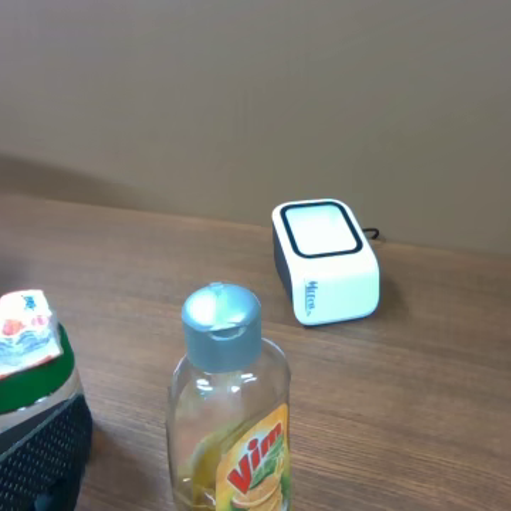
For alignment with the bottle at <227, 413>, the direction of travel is left.
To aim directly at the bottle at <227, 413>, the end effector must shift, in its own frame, down.
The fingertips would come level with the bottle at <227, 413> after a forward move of 7.0 cm.
